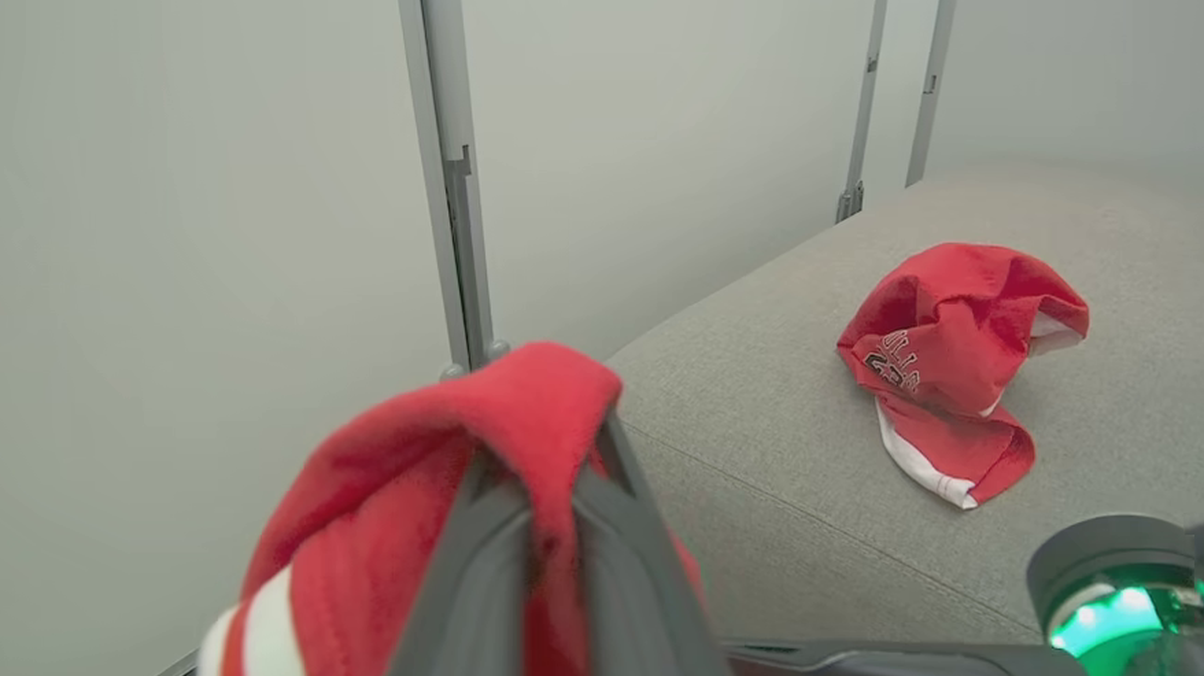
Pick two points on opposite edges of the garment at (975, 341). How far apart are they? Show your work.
Actual span ≈ 16.6 cm
Edges: (896, 461), (1032, 256)
Apparent span = √((1032 − 896)² + (461 − 256)²) = 246 px
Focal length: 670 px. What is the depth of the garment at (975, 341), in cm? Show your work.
Depth = focal length × actual span ÷ apparent span = 670 × 16.6 ÷ 246 = 45.2 cm
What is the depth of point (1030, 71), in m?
1.201
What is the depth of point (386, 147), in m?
0.690
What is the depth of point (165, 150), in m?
0.540
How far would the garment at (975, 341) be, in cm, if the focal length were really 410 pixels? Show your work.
Depth = focal length × actual span ÷ apparent span = 410 × 16.6 ÷ 246 = 27.7 cm
